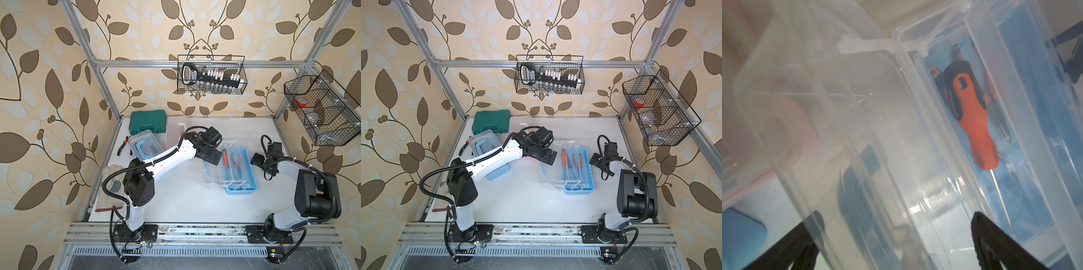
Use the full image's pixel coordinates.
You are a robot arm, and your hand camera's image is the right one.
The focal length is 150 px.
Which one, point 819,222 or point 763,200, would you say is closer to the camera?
point 819,222

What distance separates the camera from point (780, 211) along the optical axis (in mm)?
228

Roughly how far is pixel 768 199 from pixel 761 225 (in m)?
0.038

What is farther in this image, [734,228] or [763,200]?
[763,200]

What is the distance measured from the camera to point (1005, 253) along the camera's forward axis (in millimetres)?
68

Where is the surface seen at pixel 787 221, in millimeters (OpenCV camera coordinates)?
(-180, 127, 230)

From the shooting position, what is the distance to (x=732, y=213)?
214 millimetres

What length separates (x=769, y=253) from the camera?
6.1 cm

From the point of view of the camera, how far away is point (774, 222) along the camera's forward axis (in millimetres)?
228

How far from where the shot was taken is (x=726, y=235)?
18.3 cm

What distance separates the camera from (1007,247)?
0.224 ft

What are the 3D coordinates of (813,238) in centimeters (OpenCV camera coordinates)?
(-4.9, 5.4, 8.2)

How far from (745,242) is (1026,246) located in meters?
0.398

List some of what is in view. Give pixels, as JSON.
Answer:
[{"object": "screwdriver", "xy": [972, 121]}]

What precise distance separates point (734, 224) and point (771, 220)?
1.60 inches

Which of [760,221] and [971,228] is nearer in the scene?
[971,228]

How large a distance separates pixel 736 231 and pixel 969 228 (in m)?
0.335

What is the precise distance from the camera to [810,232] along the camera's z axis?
0.261ft
